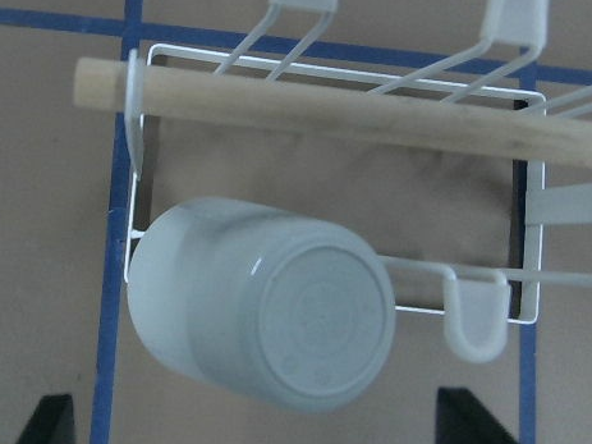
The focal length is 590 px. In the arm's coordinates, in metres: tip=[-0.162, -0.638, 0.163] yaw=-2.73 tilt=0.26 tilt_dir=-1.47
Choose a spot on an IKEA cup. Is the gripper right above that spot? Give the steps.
IKEA cup: pixel (262, 305)
Going straight down, the gripper lands at: (244, 398)
Error right in the image ≈ 0.004 m
Error up in the image ≈ 0.028 m
Image right, in the arm's axes = (cos(yaw), sin(yaw)) = (cos(-2.73), sin(-2.73)) = (-0.916, -0.400)
Image up, in the arm's axes = (-sin(yaw), cos(yaw)) = (0.400, -0.916)
Move = error right × image right + error up × image up = 0.004 × (-0.916, -0.400) + 0.028 × (0.400, -0.916) = (0.008, -0.027) m
Target = tip + move = (-0.162, -0.638) + (0.008, -0.027) = (-0.154, -0.665) m
Distance to move = √(0.008² + (-0.027)²) = 0.028 m
Lined up (within 0.02 m)? 0.028 ≥ 0.02, so no
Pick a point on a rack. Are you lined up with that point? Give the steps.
Rack: pixel (330, 73)
Going straight down, the gripper lands at: (244, 398)
Error right in the image ≈ 0.072 m
Error up in the image ≈ 0.149 m
Image right, in the arm's axes = (cos(yaw), sin(yaw)) = (cos(-2.73), sin(-2.73)) = (-0.916, -0.400)
Image up, in the arm's axes = (-sin(yaw), cos(yaw)) = (0.400, -0.916)
Move = error right × image right + error up × image up = 0.072 × (-0.916, -0.400) + 0.149 × (0.400, -0.916) = (-0.006, -0.165) m
Target = tip + move = (-0.162, -0.638) + (-0.006, -0.165) = (-0.168, -0.803) m
Distance to move = √((-0.006)² + (-0.165)²) = 0.165 m
Lined up (within 0.02 m)? 0.165 ≥ 0.02, so no
